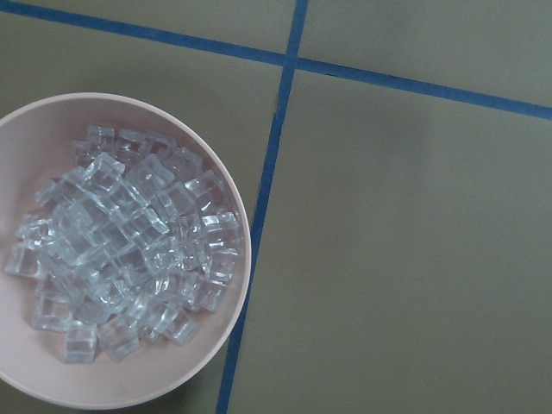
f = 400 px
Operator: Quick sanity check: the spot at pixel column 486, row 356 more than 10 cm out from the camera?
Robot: yep
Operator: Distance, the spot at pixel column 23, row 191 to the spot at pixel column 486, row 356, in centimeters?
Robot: 40.6 cm
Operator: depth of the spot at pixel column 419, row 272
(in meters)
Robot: 0.348 m
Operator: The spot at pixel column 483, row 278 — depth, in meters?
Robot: 0.348 m
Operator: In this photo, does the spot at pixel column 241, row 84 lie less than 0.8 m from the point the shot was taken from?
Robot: yep
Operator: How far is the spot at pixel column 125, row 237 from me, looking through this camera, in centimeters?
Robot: 28.8 cm
